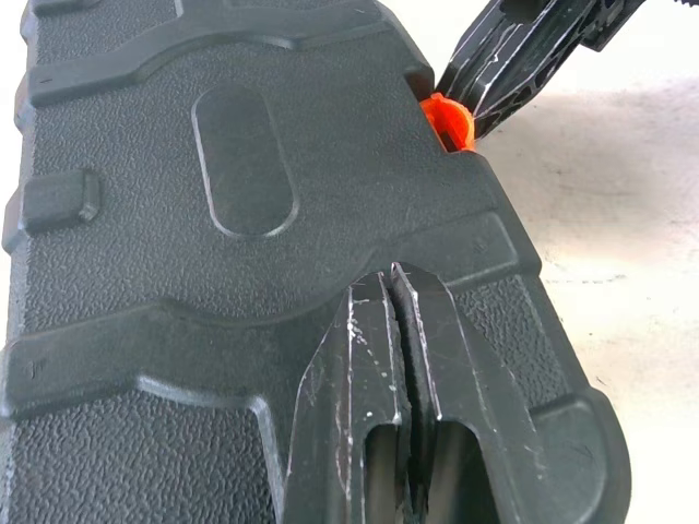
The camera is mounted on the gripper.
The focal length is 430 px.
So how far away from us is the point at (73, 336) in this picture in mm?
Approx. 99 millimeters
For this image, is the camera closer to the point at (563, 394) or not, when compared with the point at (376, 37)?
Yes
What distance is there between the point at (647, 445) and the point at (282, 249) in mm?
Approx. 120 millimeters
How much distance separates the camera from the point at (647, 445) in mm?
Approx. 124 millimeters
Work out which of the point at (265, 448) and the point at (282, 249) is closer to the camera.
The point at (265, 448)
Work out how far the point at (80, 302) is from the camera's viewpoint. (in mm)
Approx. 105 millimeters
